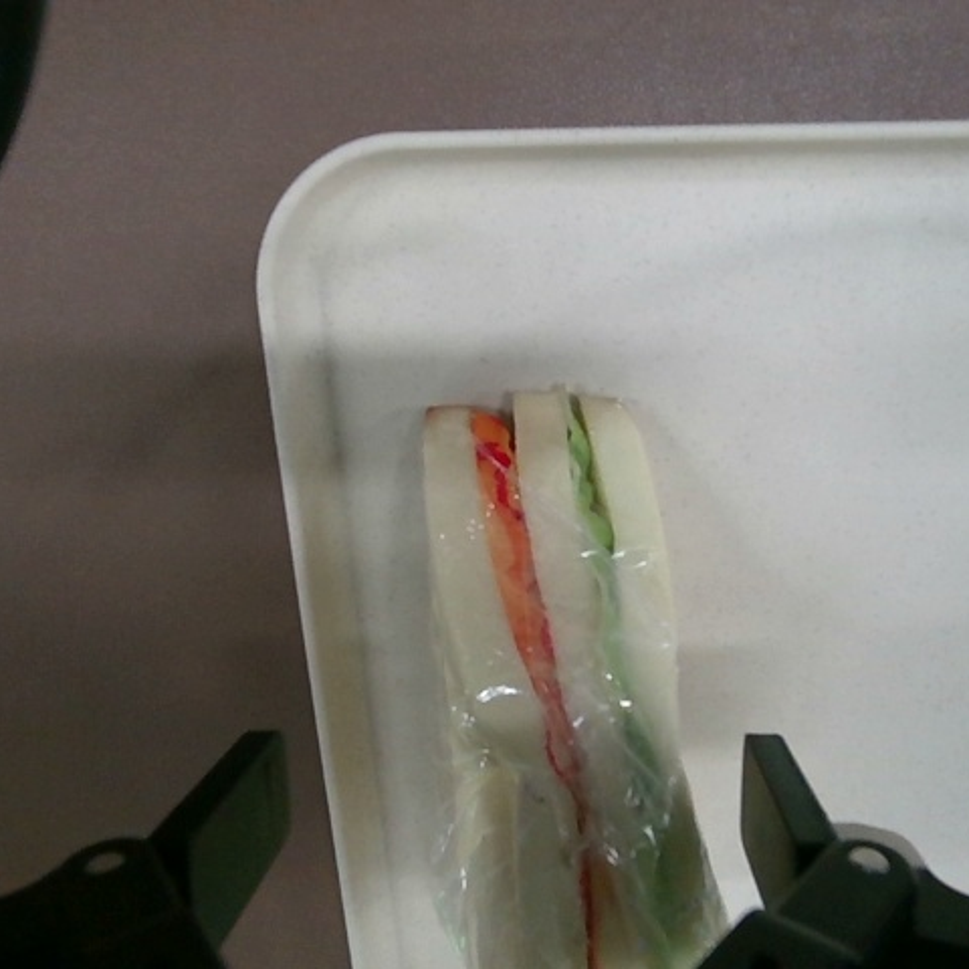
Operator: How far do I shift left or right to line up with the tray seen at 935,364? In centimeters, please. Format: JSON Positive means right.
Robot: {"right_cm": 9.7}
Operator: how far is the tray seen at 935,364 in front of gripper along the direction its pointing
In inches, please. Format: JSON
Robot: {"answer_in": 1.4}
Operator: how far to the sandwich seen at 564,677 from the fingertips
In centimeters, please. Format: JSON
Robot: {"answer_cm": 2.3}
